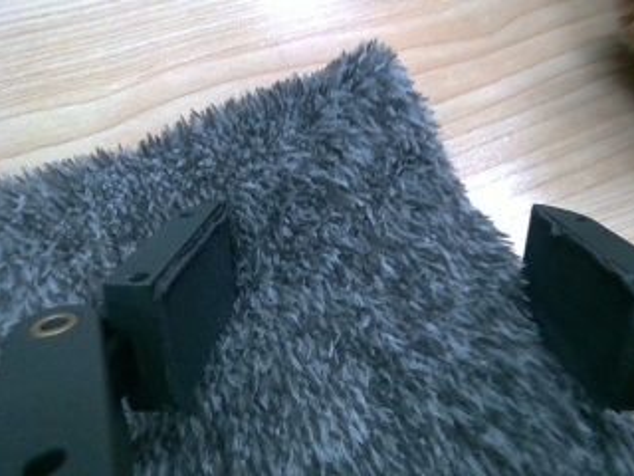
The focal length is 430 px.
I'd like to know the distance between the surface at (x=541, y=260) and the fluffy grey cloth at (x=327, y=298). Use metres.
about 0.048 metres
I'd like to know the distance between the surface at (x=20, y=258) and the surface at (x=195, y=74). Use metres.
about 0.078 metres
I'd like to know the distance between the surface at (x=290, y=110) and the surface at (x=310, y=437). Use metres.
about 0.083 metres
I'd like to know the distance between the surface at (x=90, y=431) and the surface at (x=240, y=203). Use metres.
about 0.063 metres
Work out how far the fluffy grey cloth at (x=327, y=298) is from the camera's viewpoint. Use metres.
about 0.102 metres
